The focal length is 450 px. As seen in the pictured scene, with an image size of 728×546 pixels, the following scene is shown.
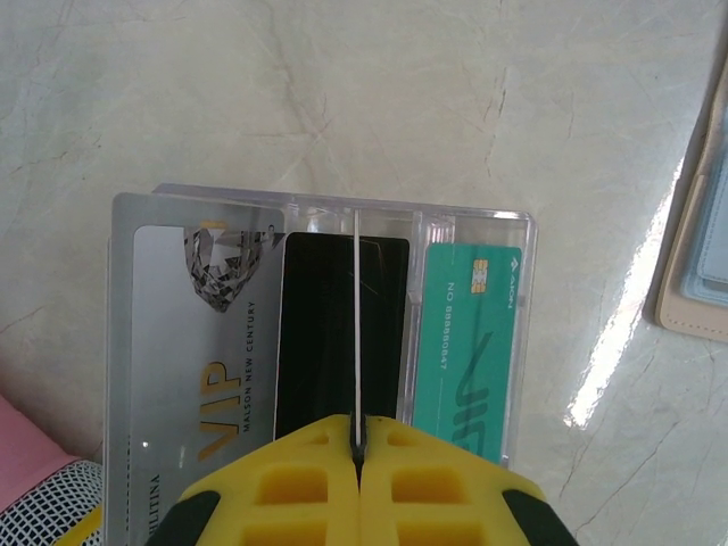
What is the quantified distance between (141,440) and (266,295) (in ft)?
0.16

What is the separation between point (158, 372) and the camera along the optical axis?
109 mm

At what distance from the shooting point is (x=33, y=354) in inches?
7.06

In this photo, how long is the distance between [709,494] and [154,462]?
0.21m

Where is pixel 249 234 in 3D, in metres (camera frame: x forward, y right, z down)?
(0.123, -0.030, -0.011)

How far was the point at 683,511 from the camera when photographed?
0.18 m

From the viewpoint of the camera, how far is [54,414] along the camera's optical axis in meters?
0.18

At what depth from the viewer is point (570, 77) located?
16.6 centimetres

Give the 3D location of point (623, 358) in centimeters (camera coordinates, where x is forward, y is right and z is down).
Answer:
(17.4, 10.5, 3.3)

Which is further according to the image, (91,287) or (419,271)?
(91,287)

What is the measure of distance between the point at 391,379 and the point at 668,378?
122 millimetres

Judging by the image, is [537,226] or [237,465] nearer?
[237,465]

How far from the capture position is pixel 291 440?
0.08m

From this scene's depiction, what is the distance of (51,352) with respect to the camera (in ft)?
0.59

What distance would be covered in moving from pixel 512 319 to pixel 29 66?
20.6 cm

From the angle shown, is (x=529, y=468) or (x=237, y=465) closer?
(x=237, y=465)

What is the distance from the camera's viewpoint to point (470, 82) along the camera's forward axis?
6.57 inches

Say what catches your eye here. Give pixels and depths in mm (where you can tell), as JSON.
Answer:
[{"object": "clear box", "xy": [466, 228]}, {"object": "thin white card", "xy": [356, 319]}, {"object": "table", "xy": [341, 91], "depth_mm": 168}]
